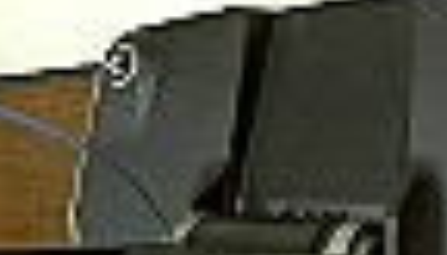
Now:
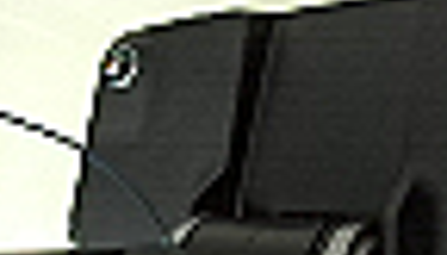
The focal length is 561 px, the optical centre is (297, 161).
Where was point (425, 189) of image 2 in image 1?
[425, 186]
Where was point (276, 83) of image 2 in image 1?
[276, 82]
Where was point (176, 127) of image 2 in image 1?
[177, 126]
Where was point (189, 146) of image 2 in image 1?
[190, 144]
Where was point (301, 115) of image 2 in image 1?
[301, 113]
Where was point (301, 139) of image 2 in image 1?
[301, 137]
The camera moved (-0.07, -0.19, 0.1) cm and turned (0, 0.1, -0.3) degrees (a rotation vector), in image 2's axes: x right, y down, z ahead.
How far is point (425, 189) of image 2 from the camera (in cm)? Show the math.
Same point in image 1: (425, 186)
Lens distortion: small
Corrected for the turn = (425, 186) rotated by (0, -0.1, 0.3) degrees = (424, 187)
Parallax in y = 187 - 189 = -2 px, too small to triangulate
Depth by eye ≈ 46.0 cm
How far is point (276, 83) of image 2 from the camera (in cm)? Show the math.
Same point in image 1: (276, 82)
Lens distortion: small
Corrected for the turn = (276, 82) rotated by (0, -0.1, 0.3) degrees = (275, 82)
Parallax in x = 275 - 276 = -1 px, too small to triangulate
Depth by eye ≈ 62.3 cm
